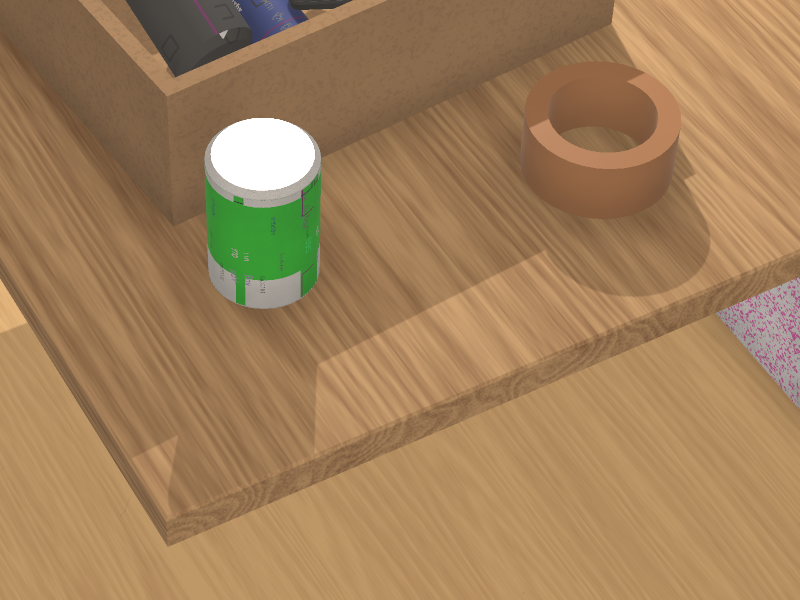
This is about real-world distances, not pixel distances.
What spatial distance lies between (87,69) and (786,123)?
49.6 centimetres

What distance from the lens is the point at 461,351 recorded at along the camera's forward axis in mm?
1588

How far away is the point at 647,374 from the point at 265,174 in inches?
37.46

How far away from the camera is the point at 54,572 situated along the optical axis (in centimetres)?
223.0

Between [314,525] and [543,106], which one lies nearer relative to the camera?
[543,106]

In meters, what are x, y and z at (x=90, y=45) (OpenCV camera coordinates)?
(-0.208, -0.171, 1.643)

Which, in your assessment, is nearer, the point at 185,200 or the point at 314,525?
the point at 185,200

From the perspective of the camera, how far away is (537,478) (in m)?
2.322

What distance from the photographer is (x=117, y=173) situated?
66.43 inches

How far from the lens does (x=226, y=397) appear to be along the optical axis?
1555 mm

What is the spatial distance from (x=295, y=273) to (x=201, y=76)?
0.463ft

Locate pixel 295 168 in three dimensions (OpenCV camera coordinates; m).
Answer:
(-0.066, -0.083, 1.540)

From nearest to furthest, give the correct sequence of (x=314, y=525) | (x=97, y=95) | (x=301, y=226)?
1. (x=301, y=226)
2. (x=97, y=95)
3. (x=314, y=525)

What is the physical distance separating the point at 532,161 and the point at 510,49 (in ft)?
0.390

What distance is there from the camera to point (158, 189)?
1.649 metres

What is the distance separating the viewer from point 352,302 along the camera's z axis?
161.3cm

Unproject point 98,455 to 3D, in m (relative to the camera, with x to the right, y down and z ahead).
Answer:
(-0.287, 0.148, 2.323)

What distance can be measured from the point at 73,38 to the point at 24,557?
2.362 feet

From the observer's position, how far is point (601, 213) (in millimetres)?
1669

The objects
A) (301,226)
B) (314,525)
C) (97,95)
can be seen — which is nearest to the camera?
(301,226)

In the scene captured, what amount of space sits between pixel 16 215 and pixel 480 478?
2.551 ft

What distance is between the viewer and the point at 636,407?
2.386 metres

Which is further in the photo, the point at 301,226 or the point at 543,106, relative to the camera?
the point at 543,106
